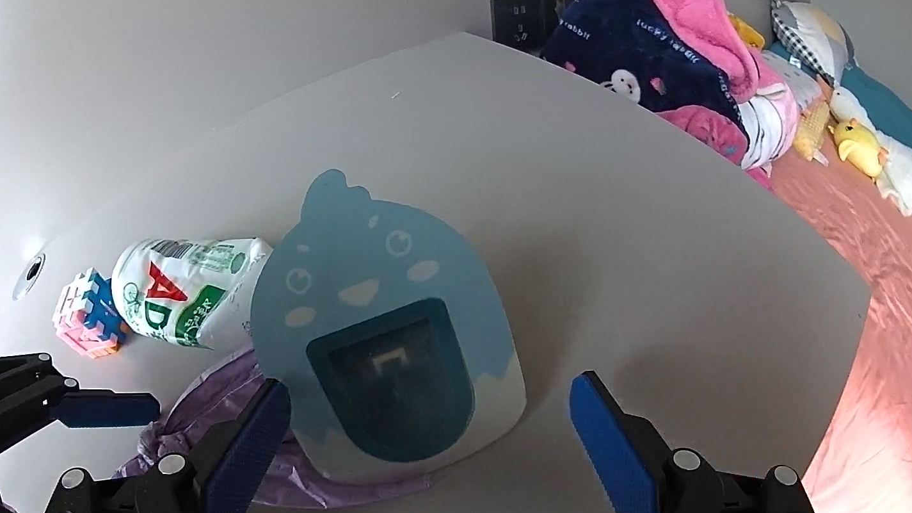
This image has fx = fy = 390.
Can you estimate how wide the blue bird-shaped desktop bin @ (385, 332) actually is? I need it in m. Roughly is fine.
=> 0.08 metres
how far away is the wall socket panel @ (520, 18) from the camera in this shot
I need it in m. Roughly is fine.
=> 0.42 metres
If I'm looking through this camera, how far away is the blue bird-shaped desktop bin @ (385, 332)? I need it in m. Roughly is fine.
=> 0.12 metres
